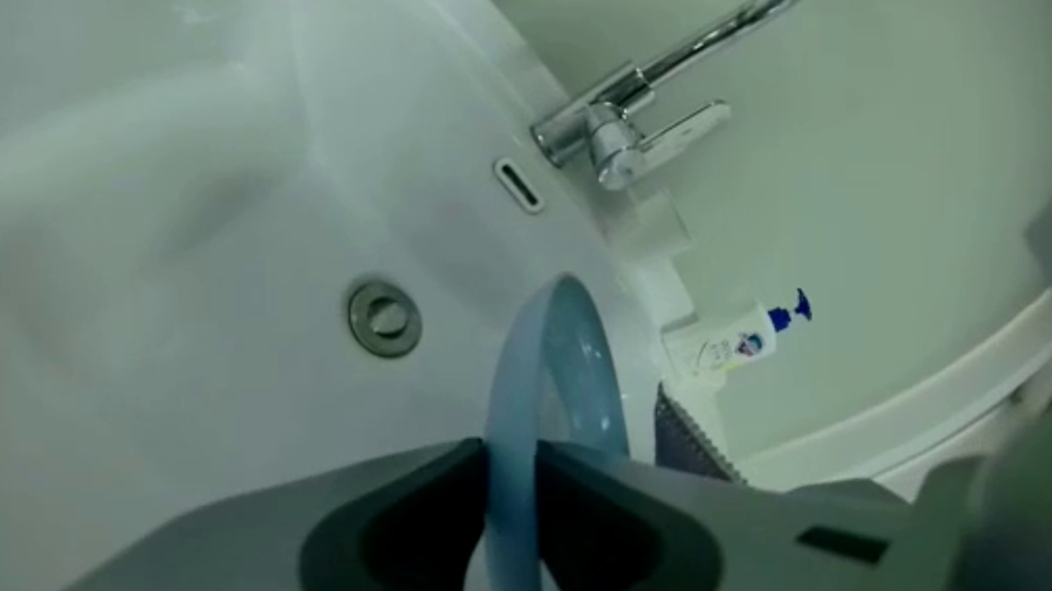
How far does the drain lie from the point of view of this shot in mm? Just the number.
Answer: 237
In the real world, how wide is the drain in mm? Just the number.
Answer: 57
